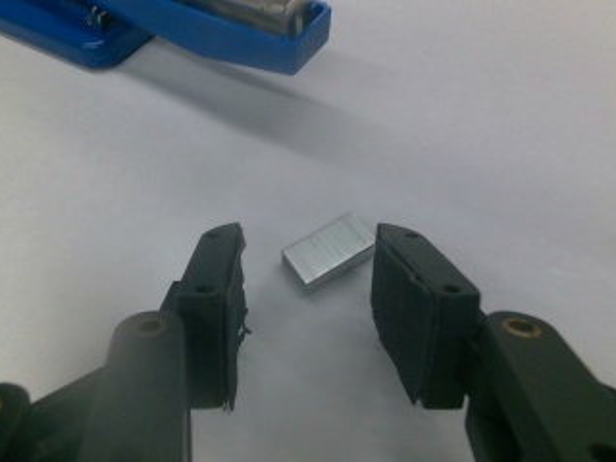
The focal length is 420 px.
- What's the z-distance of the small silver block at 326,253 from the camera, in cm?
- approximately 12.0 cm
- What's the z-distance of the point at 332,89 from the camera, in cm?
- approximately 16.0 cm
- Is the point at 534,41 less than 29 cm away from where the picture was taken? Return a boolean.
- true
- Find the distance between the point at 89,102 and the camera. (in cm)
- approximately 15.3 cm
- ok so the point at 153,25 and the point at 6,274, which one is further away from the camera in this shot
- the point at 153,25
- I want to know how far the point at 332,89 is from the small silver block at 326,253. (in cm)
- approximately 7.3 cm
- Depth of the point at 178,359 from the viewer, in cm?
- approximately 5.9 cm
